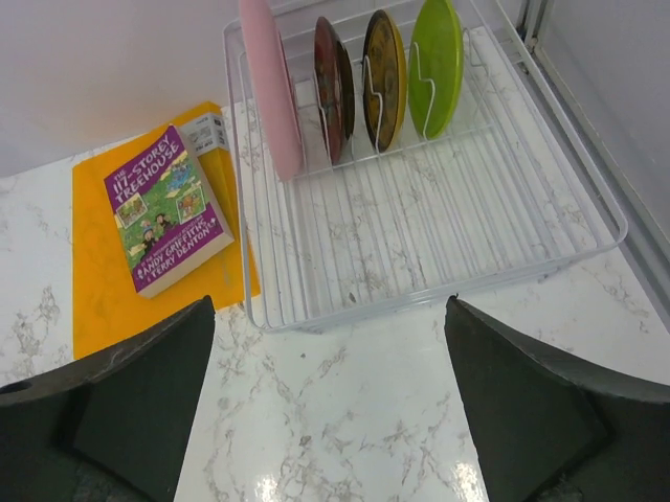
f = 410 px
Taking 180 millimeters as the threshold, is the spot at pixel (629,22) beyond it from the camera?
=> yes
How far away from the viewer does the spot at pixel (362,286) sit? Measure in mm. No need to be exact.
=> 451
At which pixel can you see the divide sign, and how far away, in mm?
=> no divide sign visible
